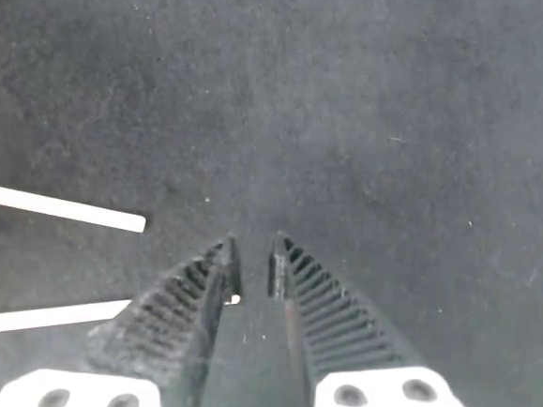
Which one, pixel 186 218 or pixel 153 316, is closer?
pixel 153 316

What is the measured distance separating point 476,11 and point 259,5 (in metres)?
0.10

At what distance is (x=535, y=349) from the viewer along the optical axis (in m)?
0.20

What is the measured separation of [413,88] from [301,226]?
0.256 feet

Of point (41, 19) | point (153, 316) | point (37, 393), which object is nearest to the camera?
point (37, 393)

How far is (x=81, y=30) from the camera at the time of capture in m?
0.17

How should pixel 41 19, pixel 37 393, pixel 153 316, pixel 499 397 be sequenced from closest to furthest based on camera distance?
pixel 37 393 → pixel 153 316 → pixel 41 19 → pixel 499 397

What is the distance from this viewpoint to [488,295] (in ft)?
0.64

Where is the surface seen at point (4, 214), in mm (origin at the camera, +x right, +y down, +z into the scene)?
(-103, 4, 163)

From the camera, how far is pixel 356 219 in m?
0.18

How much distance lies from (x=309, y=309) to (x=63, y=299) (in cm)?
11.4

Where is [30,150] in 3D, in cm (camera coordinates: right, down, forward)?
(-9.4, -2.1, 16.4)

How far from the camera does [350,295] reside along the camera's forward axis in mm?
101

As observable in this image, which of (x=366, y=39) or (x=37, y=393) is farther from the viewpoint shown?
(x=366, y=39)

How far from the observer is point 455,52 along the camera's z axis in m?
0.19

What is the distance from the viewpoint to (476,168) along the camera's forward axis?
7.58 inches

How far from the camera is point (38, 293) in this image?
16.6 cm

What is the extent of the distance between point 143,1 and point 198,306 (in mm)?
132

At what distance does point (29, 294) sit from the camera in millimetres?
165

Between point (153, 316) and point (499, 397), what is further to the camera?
point (499, 397)

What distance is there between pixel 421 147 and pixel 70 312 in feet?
0.53

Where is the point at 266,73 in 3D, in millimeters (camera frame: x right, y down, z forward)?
(-2, -55, 178)

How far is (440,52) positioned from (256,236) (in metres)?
0.12
